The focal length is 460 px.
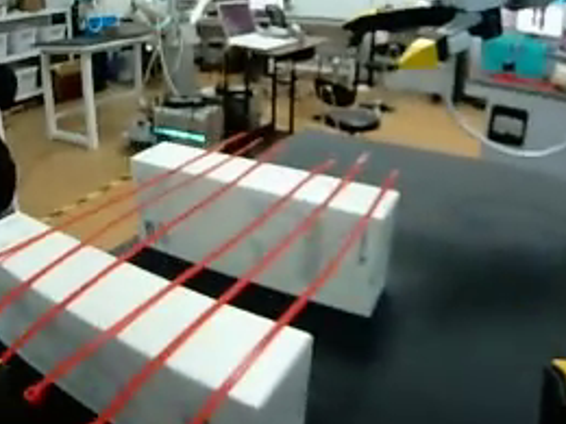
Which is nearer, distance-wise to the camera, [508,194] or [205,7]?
[508,194]

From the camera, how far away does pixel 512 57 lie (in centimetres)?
175.5

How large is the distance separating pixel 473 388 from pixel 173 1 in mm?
3063

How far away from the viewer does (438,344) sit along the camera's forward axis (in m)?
0.395

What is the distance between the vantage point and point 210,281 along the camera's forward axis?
1.542 ft

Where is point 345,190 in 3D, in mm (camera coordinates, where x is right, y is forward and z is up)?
(58, 428, 20)

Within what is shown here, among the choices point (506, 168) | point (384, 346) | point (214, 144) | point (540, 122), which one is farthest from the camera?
point (214, 144)

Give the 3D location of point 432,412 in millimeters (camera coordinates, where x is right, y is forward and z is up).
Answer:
(115, 324, -158)

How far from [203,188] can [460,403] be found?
1.010 feet

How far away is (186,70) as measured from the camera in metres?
2.928

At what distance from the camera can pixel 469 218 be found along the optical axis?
616 mm

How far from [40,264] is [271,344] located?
6.84 inches

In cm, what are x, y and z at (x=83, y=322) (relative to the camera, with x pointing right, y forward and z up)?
(-11.6, 24.9, -6.7)

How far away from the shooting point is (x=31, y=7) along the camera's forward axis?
12.311 feet

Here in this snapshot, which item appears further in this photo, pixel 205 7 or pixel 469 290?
pixel 205 7

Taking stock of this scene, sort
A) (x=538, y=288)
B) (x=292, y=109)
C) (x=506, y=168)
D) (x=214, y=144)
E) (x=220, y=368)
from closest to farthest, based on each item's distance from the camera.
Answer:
(x=220, y=368), (x=538, y=288), (x=506, y=168), (x=214, y=144), (x=292, y=109)

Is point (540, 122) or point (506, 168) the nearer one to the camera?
point (506, 168)

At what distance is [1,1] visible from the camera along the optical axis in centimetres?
354.4

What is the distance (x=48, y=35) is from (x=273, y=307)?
188.10 inches

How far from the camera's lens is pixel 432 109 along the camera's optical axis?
4.128 meters

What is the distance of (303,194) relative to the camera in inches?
16.31

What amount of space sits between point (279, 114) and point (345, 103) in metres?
1.551

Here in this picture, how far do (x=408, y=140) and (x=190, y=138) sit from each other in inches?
62.63
